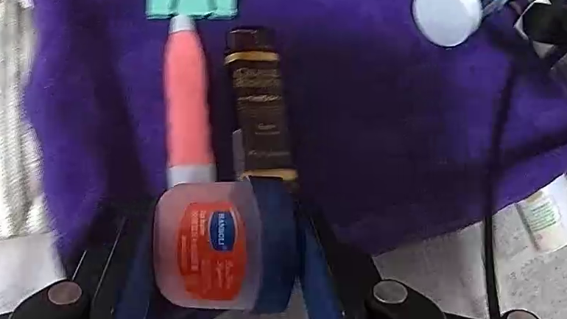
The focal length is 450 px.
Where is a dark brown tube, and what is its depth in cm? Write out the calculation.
Position in the image: (261, 111)
Endpoints: (236, 111), (284, 103)
Apparent size = √((284 − 236)² + (111 − 103)²) = 49 px
Physical size ≈ 2.1 cm
Distance from the camera = focal length × physical size ÷ apparent size = 450 × 2.1 ÷ 49 = 19.3 cm
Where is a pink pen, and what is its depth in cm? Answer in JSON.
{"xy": [187, 96], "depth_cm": 17.9}
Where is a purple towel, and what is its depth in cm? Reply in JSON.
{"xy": [344, 23], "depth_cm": 22.9}
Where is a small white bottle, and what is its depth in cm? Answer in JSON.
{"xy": [554, 214], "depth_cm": 16.2}
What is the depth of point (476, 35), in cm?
24.0
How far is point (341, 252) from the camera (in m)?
0.09
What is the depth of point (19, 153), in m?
0.17
